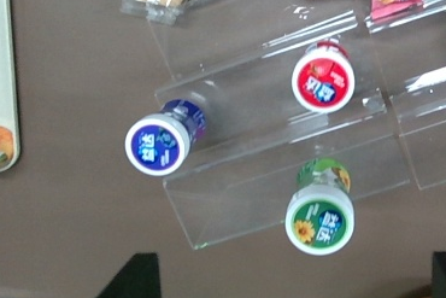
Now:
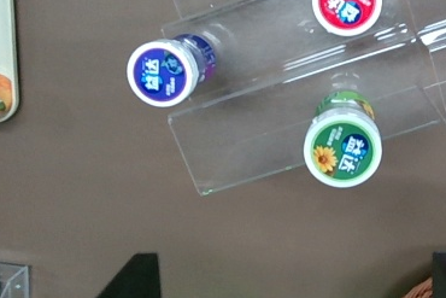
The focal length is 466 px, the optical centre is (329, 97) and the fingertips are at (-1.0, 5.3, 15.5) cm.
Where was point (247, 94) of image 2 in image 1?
[235, 159]
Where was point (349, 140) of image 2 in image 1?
[325, 215]
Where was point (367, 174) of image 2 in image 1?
[341, 242]
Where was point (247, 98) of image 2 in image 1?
[235, 162]
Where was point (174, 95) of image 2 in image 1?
[168, 165]
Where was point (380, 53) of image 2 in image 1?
[355, 123]
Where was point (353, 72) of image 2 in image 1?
[331, 140]
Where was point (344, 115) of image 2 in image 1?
[320, 193]
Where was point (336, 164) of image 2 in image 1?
[314, 235]
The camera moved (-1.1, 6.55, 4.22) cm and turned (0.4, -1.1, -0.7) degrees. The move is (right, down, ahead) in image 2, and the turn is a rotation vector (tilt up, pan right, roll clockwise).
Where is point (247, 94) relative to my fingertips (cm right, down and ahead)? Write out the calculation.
Match in image 1: (235, 159)
Lens distortion: small
Without the rotation = (235, 159) rotated by (-0.4, 1.1, 0.7) degrees = (243, 161)
Parallax in y = 161 - 94 = 67 px
Pixels from centre = 161 - 97 = 64 px
Depth = (focal length · move down - pixels from centre · move ahead) / parallax = (466 · 6.55 - 64 · 4.22) / 67 = (3052.3 - 270.08) / 67 = 2782.22 / 67 = 41.5 cm
Right of the camera = (x - centre x) · depth / focal length = (247 - 329) · 41.5 / 466 = -7.3 cm
Down from the camera = (y - centre y) · depth / focal length = (94 - 97) · 41.5 / 466 = -0.3 cm
Offset = (right, down, depth) - fingertips = (-7.3, -0.3, 41.5) - (-1.0, 5.3, 15.5) = (-6.3, -5.6, 26.0) cm
Between the fingers? no
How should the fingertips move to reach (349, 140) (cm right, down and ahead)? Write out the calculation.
Match in image 1: (325, 215)
Lens distortion: small
Without the rotation = (325, 215) rotated by (-0.4, 1.1, 0.7) degrees = (332, 218)
Parallax in y = 218 - 140 = 78 px
Pixels from centre = 218 - 97 = 121 px
Depth = (focal length · move down - pixels from centre · move ahead) / parallax = (466 · 6.55 - 121 · 4.22) / 78 = (3052.3 - 510.62) / 78 = 2541.68 / 78 = 32.6 cm
Right of the camera = (x - centre x) · depth / focal length = (349 - 329) · 32.6 / 466 = 1.4 cm
Down from the camera = (y - centre y) · depth / focal length = (140 - 97) · 32.6 / 466 = 3.0 cm
Offset = (right, down, depth) - fingertips = (1.4, 3.0, 32.6) - (-1.0, 5.3, 15.5) = (2.4, -2.3, 17.1) cm
Between the fingers? no
